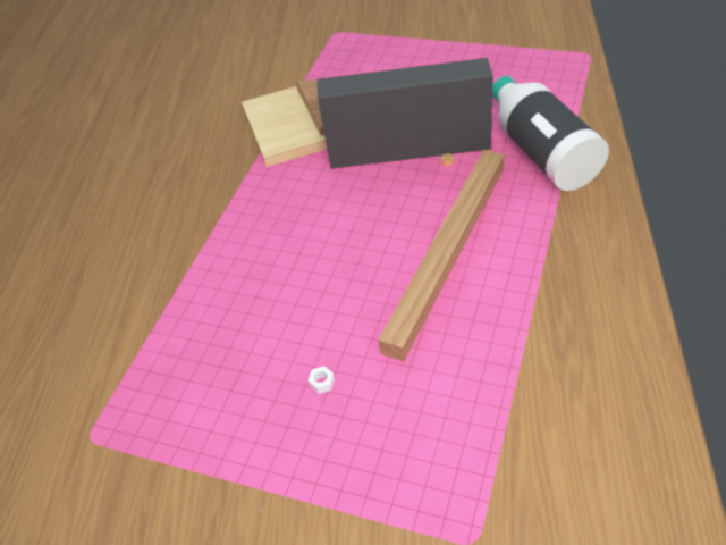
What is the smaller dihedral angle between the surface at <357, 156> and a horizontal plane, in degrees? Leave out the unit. 90
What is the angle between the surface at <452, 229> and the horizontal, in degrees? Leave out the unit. 0
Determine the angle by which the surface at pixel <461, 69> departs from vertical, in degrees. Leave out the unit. 90
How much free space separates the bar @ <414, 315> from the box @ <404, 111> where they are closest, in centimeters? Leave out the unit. 2.3
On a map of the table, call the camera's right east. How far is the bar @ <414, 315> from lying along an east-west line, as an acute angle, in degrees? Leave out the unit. 64
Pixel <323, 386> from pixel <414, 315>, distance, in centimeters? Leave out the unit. 10.4
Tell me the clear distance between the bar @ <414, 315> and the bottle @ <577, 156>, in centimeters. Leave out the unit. 2.0
